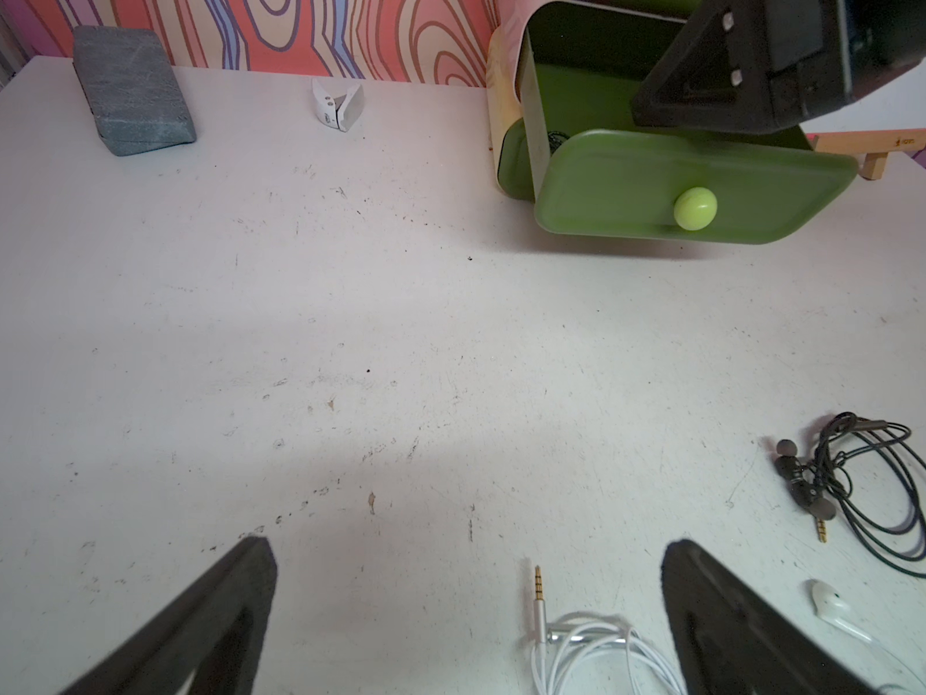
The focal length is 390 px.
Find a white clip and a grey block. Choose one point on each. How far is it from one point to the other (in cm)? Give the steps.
White clip: at (338, 109), depth ~ 39.5 cm
Grey block: at (122, 66), depth ~ 35.2 cm
Offset across the image ~ 18.2 cm
Depth offset = 39.5 - 35.2 = 4.3 cm
Distance = sqrt(offset across the image**2 + depth offset**2) = sqrt(18.2**2 + 4.3**2) = 18.7 cm
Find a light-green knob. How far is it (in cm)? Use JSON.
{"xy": [697, 204], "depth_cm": 23.6}
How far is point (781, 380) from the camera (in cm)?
30.2
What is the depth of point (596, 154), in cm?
21.6
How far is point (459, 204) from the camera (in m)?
0.37
